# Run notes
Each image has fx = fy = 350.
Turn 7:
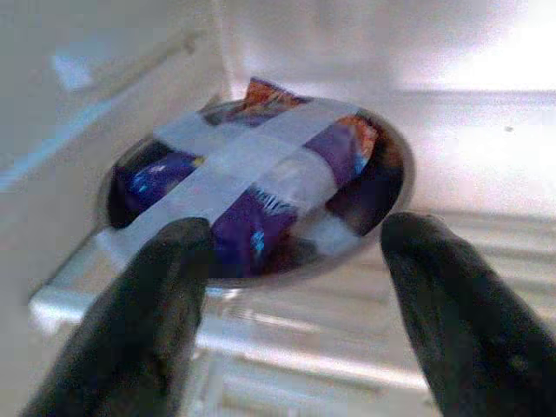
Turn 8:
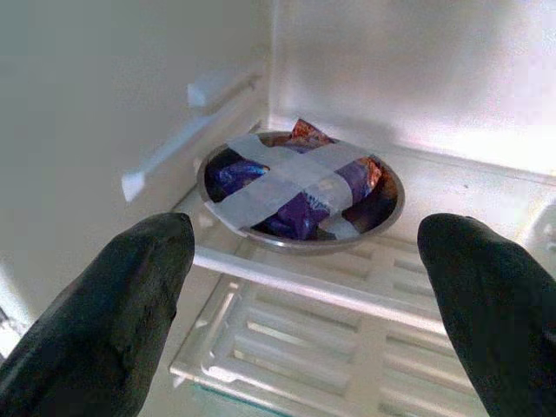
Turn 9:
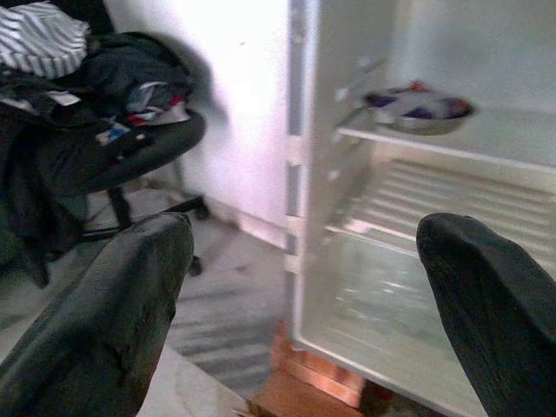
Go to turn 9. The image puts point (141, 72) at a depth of 92.4 cm.
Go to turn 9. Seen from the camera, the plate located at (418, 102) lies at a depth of 50.2 cm.
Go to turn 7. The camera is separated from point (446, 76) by 26.4 cm.
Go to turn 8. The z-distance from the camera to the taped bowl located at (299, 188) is 23.8 cm.
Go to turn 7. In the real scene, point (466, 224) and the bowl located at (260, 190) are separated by 25.8 cm, point to point.
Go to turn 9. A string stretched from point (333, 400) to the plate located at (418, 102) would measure 61.5 cm.
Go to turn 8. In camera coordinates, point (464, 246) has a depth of 8.1 cm.
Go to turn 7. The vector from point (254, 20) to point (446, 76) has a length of 15.4 cm.
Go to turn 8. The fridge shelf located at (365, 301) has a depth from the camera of 20.8 cm.
